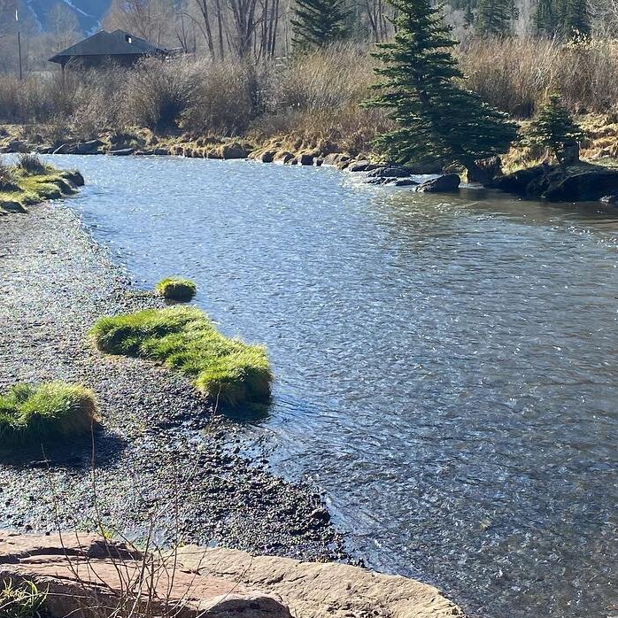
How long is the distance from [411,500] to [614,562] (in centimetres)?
182

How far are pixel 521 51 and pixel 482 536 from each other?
3508 centimetres

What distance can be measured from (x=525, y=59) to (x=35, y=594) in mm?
37127

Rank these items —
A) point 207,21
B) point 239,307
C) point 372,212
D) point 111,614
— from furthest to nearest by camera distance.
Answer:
point 207,21 > point 372,212 > point 239,307 > point 111,614

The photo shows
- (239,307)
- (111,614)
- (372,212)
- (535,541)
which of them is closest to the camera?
(111,614)

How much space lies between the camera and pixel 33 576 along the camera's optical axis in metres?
5.03

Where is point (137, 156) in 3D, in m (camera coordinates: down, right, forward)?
(-7.97, -8.93, 45.40)

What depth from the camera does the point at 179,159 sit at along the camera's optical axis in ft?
140

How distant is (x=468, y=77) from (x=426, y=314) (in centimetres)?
2647

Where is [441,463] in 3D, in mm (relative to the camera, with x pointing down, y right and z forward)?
(1484, 1288, 9062)

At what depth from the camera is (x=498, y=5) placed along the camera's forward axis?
7278 cm

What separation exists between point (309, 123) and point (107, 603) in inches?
1519

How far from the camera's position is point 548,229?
21.5 metres

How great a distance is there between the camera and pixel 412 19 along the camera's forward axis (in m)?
30.6

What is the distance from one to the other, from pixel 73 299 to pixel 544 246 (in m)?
10.1

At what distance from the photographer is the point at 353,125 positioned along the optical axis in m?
40.2

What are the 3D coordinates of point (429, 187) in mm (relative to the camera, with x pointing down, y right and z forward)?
(-4027, 3951, 29099)

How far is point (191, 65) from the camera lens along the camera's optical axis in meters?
55.9

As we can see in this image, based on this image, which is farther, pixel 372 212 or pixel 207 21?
pixel 207 21

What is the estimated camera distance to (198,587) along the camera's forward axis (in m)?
5.05

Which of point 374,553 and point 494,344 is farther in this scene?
point 494,344

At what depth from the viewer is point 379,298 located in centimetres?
1528
